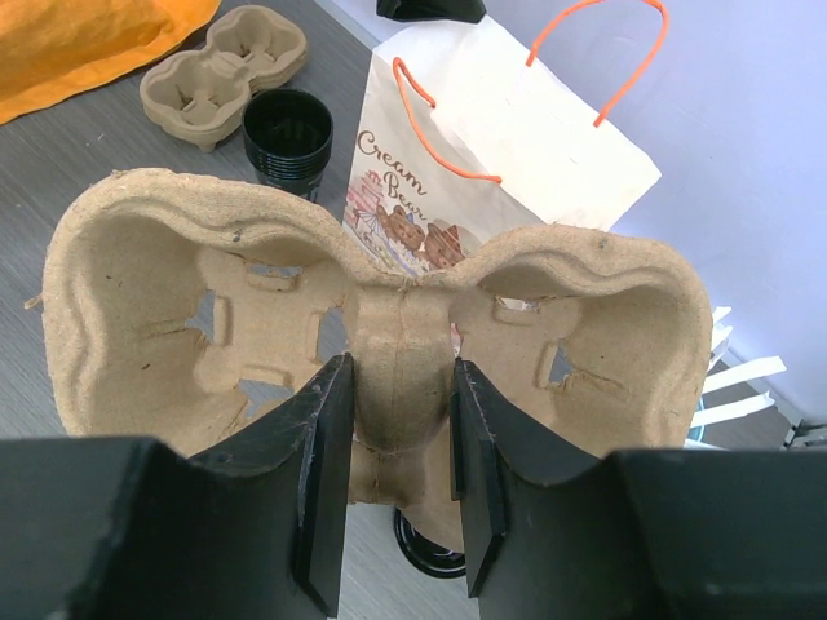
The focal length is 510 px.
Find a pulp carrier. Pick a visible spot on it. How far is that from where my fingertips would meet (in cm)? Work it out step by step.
Where the fingertips would meet: pixel (405, 370), depth ≈ 14.9 cm
Pulp carrier: pixel (167, 284), depth ≈ 17.4 cm
Ahead = object depth − fingertip depth = 17.4 − 14.9 = 2.5 cm
Right of the fingertips ≈ -8.3 cm
Down from the fingertips ≈ -2.6 cm
Total distance = √(ahead² + right² + down²) = √(2.5² + (-8.3)² + (-2.6)²) = 9.0 cm
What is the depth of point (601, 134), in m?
0.40
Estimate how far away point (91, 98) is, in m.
0.61
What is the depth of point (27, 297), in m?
0.51
